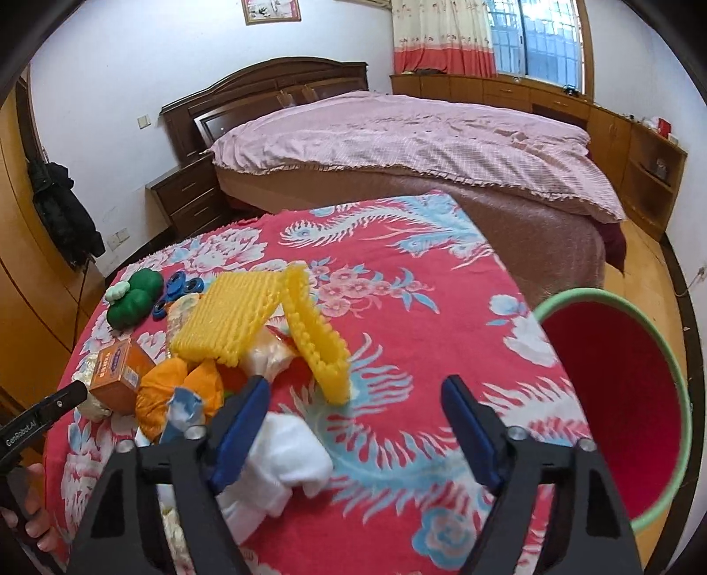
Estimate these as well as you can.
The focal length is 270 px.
Operator: Depth to the spot at column 249, row 510, please.
A: 0.06 meters
B: 0.10 meters
C: 0.15 meters
Robot: B
Operator: What depth does the camera see the spot at column 375, row 97 at?
A: 1.79 meters
B: 3.88 meters
C: 8.39 meters
D: 18.18 meters
Robot: A
Operator: Looking at this photo, what's the depth of the spot at column 334, row 449?
A: 0.14 meters
B: 0.52 meters
C: 0.27 meters
D: 1.01 meters
Robot: A
